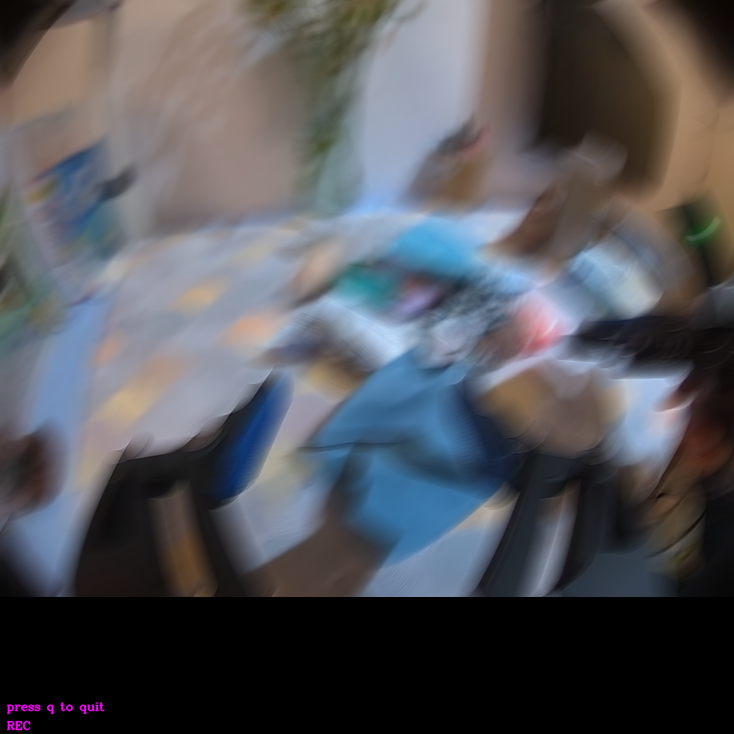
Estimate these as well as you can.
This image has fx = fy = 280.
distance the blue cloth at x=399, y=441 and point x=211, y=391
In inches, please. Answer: ~5.7 inches
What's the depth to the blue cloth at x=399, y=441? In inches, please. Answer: ~6.6 inches
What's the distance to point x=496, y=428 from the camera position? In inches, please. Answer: ~3.0 inches
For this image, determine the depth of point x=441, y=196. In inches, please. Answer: ~18.5 inches
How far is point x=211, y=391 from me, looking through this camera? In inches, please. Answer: ~7.5 inches
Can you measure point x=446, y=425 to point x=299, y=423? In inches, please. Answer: ~3.9 inches
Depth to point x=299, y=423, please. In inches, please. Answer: ~7.2 inches
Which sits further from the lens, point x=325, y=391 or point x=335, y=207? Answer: Point x=335, y=207
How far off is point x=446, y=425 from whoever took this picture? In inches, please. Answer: ~6.3 inches
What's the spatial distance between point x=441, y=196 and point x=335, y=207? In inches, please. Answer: ~7.8 inches
